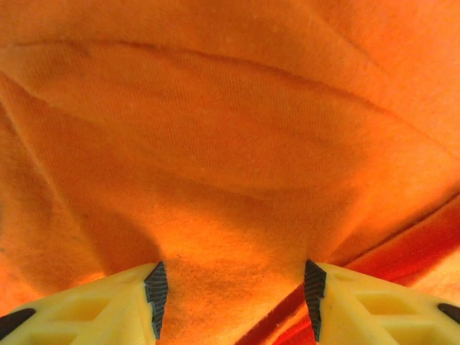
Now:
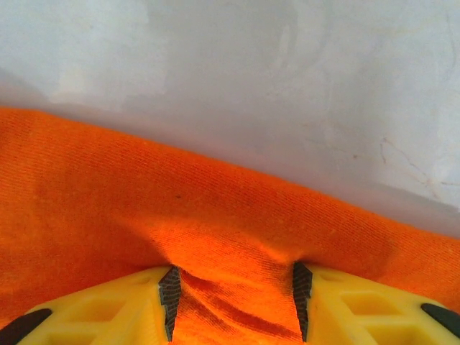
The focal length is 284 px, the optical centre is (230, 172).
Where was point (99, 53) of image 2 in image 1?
out of view
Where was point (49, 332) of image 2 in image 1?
on the gripper
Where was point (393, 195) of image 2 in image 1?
out of view
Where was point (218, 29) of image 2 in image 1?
out of view
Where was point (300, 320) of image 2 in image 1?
on the gripper
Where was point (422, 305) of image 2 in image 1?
on the gripper
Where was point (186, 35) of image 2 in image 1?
out of view
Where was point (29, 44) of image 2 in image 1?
out of view
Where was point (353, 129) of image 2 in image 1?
out of view
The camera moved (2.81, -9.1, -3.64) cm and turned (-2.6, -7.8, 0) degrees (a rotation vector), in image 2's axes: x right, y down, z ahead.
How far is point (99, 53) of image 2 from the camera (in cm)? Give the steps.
In image 1: out of view, so can't triangulate
Estimated depth ~ 6.1 cm
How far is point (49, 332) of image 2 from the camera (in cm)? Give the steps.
In image 1: it moves with the camera, so can't triangulate
Estimated depth ~ 5.5 cm
